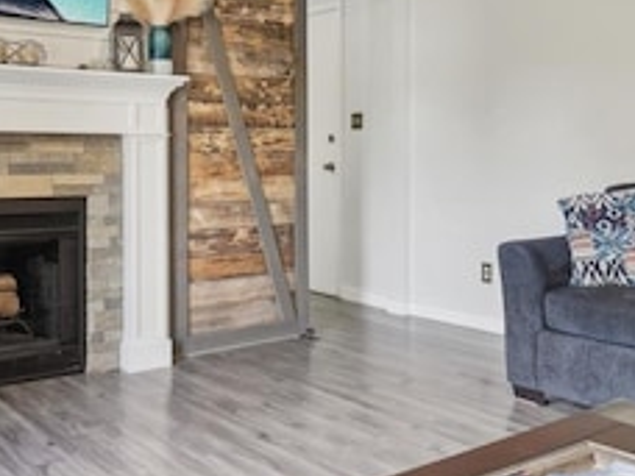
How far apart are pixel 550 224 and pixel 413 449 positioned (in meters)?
1.95

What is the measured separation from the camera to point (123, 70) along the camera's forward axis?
3.61 m

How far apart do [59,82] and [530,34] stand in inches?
99.0

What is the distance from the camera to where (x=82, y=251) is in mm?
3644

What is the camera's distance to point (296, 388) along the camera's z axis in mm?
3478

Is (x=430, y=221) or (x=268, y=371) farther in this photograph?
(x=430, y=221)

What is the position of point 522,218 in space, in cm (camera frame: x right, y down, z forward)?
(110, -13, 442)

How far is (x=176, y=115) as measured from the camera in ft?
12.8

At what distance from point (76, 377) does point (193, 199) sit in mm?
1046

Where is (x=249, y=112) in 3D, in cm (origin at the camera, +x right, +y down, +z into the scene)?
(-38, -69, 419)

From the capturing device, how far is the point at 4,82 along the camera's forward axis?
321 cm

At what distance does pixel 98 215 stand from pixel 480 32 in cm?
242

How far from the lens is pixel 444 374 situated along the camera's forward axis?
3722 millimetres

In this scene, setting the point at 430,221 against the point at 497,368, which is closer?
the point at 497,368

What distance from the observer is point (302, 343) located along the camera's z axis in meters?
4.31

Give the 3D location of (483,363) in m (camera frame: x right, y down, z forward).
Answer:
(0.78, 0.58, 3.93)

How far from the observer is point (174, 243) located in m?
3.97

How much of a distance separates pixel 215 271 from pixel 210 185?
0.45 m

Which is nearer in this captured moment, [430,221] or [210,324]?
[210,324]

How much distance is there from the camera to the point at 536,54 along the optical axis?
4284mm

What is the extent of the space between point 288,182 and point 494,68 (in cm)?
134
